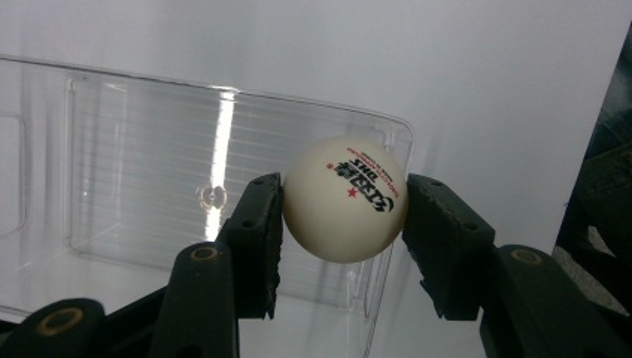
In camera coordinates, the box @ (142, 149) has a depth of 26.6cm.
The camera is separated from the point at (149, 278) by 29.0cm.
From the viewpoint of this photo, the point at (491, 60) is 22.7cm away.
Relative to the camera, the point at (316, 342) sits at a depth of 28.4cm.
